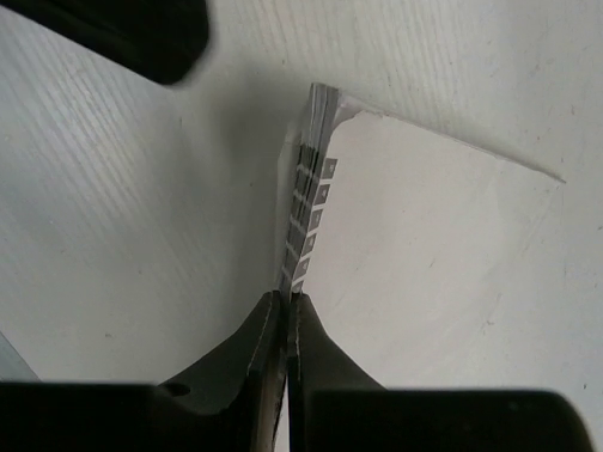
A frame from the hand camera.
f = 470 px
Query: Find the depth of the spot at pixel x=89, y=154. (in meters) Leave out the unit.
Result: 0.194
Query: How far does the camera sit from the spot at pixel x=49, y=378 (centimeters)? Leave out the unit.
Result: 22.8
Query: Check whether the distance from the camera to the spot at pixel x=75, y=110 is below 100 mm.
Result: nope
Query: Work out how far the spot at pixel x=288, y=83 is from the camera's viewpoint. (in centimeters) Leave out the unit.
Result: 20.1
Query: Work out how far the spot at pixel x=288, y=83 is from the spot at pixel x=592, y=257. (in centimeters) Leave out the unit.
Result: 21.1
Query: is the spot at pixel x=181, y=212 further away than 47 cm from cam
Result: nope
